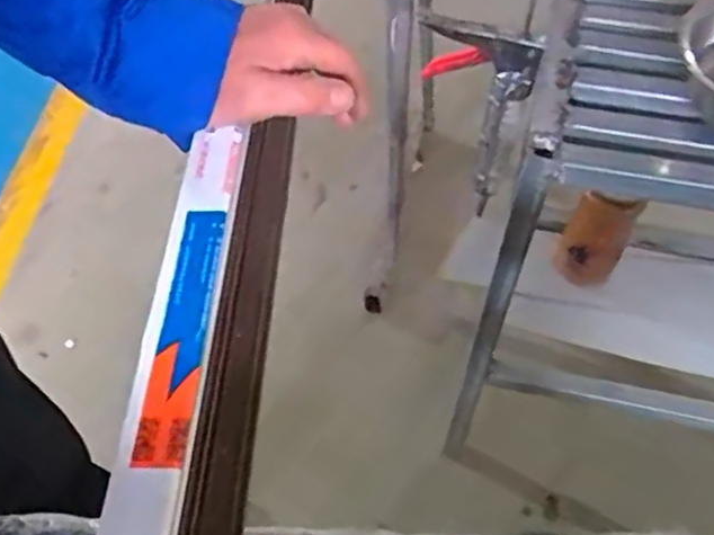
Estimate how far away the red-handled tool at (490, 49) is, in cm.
96.9
